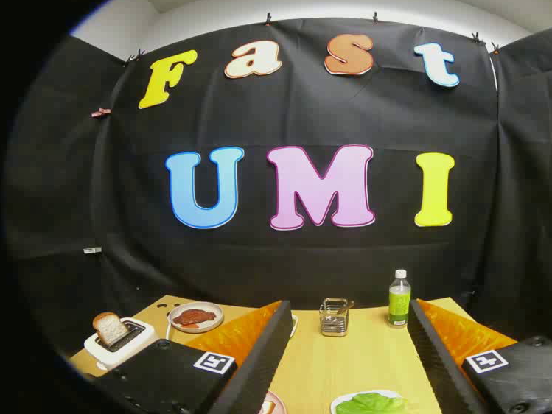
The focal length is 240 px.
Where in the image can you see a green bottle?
(399,299)

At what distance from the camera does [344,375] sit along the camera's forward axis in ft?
1.28

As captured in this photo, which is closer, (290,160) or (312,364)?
(312,364)

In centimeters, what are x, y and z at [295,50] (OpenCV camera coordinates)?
(1.6, -69.1, 75.8)

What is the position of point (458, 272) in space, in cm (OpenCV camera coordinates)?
(67.5, 30.2, 70.2)

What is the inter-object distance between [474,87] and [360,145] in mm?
627

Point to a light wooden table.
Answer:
[363,373]

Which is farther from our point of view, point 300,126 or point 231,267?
point 231,267

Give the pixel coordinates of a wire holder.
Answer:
[334, 317]

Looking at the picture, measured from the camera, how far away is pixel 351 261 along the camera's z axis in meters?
0.77

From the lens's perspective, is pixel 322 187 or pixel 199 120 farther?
pixel 199 120

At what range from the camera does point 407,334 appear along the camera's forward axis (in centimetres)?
49.8

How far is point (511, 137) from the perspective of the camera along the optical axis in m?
0.58

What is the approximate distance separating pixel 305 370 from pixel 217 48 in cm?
131.3

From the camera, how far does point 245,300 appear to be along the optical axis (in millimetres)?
848

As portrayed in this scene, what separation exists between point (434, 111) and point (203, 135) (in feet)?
2.83

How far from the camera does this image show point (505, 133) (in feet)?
1.99

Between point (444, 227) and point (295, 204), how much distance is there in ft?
1.78

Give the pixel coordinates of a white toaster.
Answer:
[119, 344]

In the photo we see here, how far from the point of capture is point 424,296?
0.73 meters

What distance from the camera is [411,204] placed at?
0.72 m
